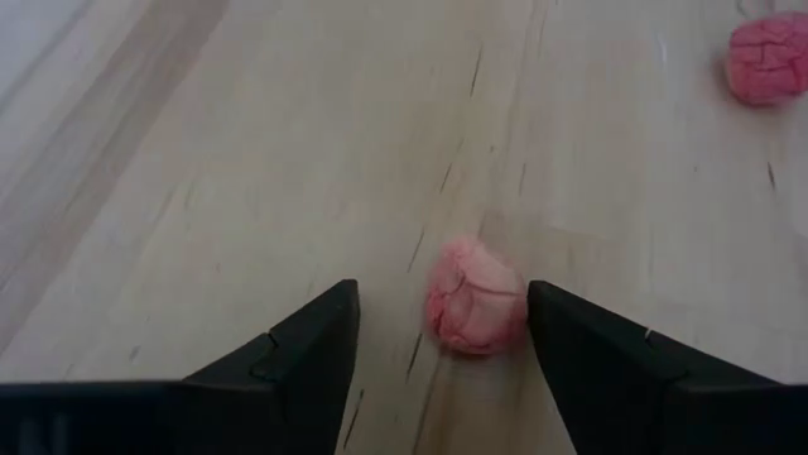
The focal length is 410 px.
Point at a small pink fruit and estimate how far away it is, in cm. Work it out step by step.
Position in the image: (474, 301)
Opposite edges: (466, 354), (487, 250)
Apparent size = √((487 − 466)² + (354 − 250)²) = 106 px
Actual size ≈ 2.7 cm
Distance from the camera = focal length × actual size ÷ apparent size = 410 × 2.7 ÷ 106 = 10.4 cm
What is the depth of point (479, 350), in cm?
10.1
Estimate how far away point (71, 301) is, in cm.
10.7
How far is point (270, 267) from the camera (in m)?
0.112
